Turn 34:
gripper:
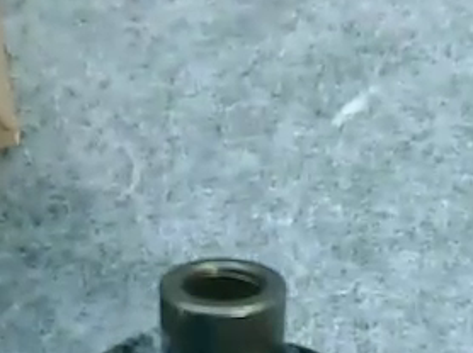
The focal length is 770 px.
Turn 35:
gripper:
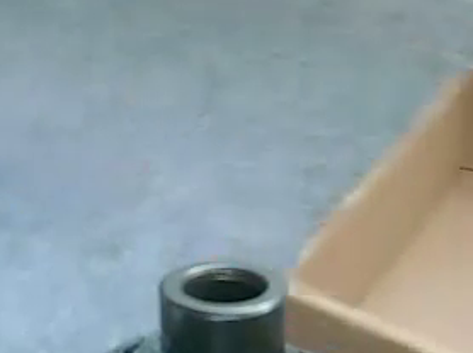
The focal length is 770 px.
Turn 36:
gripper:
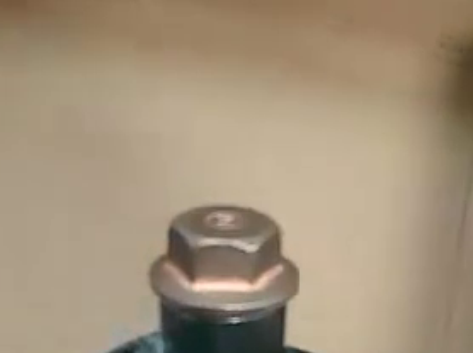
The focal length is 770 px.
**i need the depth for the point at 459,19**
19.0 centimetres

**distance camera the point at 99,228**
19.1 centimetres

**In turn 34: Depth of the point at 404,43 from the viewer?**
19.0 centimetres

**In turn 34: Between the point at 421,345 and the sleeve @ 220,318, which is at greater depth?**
The point at 421,345

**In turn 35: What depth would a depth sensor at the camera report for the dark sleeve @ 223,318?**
10.0 centimetres

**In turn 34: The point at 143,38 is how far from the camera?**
19.3 centimetres

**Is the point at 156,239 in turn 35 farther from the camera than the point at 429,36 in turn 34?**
Yes

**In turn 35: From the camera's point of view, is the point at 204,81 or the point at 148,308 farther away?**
The point at 204,81

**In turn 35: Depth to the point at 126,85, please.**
43.6 centimetres

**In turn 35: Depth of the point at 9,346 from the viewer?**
28.3 centimetres

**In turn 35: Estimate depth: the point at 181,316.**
10.2 centimetres

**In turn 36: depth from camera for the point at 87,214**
19.2 centimetres

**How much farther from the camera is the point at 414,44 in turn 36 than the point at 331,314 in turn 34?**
2.7 centimetres

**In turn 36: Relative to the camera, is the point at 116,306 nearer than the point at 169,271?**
No

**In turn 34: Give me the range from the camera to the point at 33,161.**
18.8 centimetres

